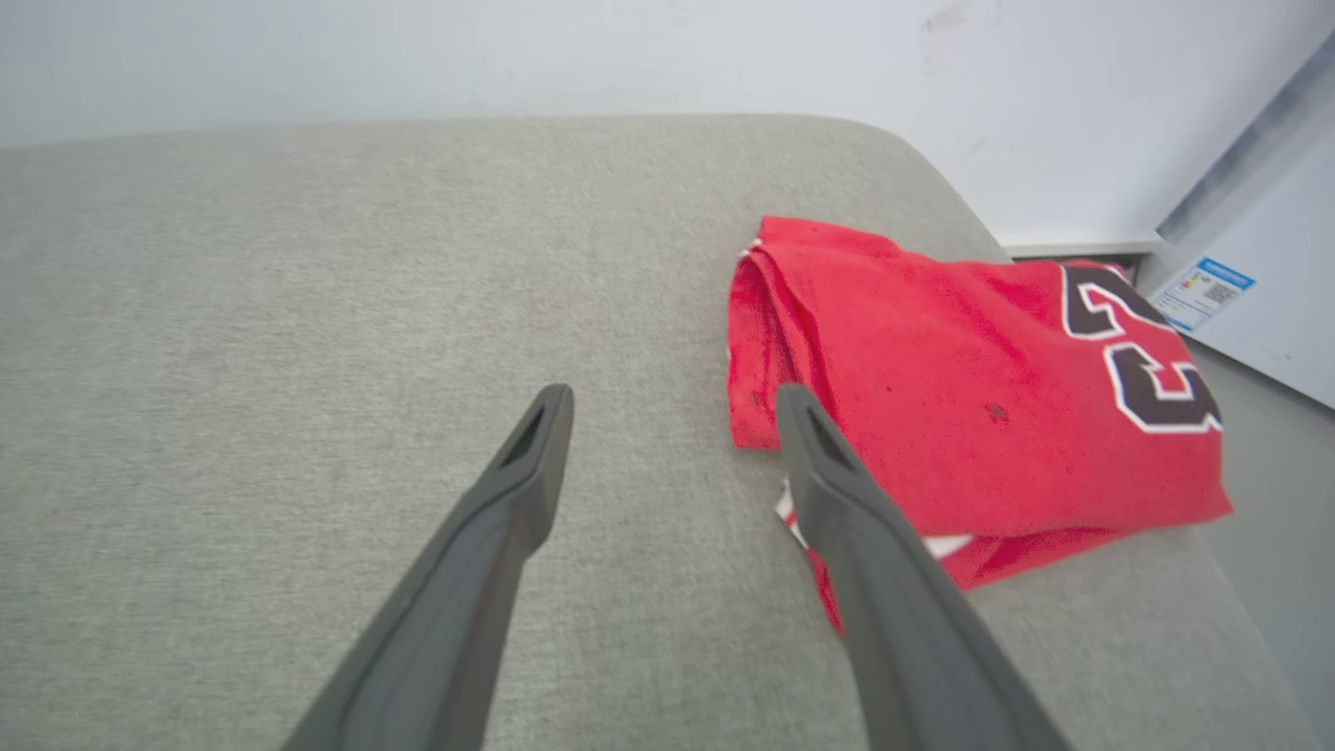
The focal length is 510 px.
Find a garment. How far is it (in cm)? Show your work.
Pixel: (998, 373)
Opposite edges: (729, 380), (1220, 454)
Apparent size = sqrt((1220 - 729)**2 + (454 - 380)**2) = 497 px
True size ~ 19.5 cm
Distance = focal length * true size / apparent size = 510 * 19.5 / 497 = 20.0 cm
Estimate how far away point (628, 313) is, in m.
0.243
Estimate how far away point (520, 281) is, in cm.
25.1
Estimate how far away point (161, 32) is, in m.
0.435
